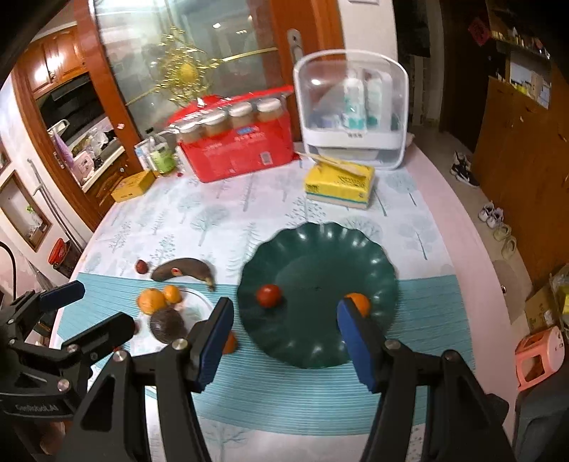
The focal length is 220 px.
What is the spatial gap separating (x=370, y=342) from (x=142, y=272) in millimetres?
472

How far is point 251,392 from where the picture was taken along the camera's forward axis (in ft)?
0.795

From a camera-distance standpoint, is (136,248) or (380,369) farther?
(136,248)

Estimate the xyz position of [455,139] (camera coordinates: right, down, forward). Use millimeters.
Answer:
(2211, -1367, 1936)

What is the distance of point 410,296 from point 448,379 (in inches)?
10.73

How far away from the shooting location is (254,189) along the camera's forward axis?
516 millimetres

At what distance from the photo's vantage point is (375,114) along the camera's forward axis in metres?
0.398

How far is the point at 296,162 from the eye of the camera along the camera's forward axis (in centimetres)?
56.2

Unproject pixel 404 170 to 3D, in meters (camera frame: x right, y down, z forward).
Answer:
(0.306, -0.190, 0.477)

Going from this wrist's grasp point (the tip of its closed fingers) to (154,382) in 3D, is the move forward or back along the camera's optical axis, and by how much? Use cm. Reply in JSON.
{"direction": "back", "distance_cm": 6.7}

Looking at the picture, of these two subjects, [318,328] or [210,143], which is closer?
[318,328]

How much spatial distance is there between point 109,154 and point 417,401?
2117 millimetres

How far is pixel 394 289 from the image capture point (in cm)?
27.4

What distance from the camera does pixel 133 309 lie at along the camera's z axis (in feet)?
1.153

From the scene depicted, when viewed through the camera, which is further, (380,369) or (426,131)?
(426,131)

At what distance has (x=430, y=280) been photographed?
295 millimetres

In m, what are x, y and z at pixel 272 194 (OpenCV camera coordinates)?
(-0.030, -0.115, 0.491)

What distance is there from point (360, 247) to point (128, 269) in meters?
0.512

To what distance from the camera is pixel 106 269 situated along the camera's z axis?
0.439 metres

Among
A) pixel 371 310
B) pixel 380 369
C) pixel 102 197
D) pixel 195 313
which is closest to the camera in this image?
pixel 380 369

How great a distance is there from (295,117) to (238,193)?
0.290 m

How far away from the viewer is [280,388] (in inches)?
9.52

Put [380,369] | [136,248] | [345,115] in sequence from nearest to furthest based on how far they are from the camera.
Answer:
[380,369]
[345,115]
[136,248]

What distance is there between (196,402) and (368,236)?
0.395m

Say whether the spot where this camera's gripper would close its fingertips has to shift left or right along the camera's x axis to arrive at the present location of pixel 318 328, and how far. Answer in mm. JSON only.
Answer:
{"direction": "right", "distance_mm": 45}

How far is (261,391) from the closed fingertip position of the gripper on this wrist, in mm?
199

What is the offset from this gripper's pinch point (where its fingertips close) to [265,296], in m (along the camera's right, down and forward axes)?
(-0.029, 0.038, 0.172)
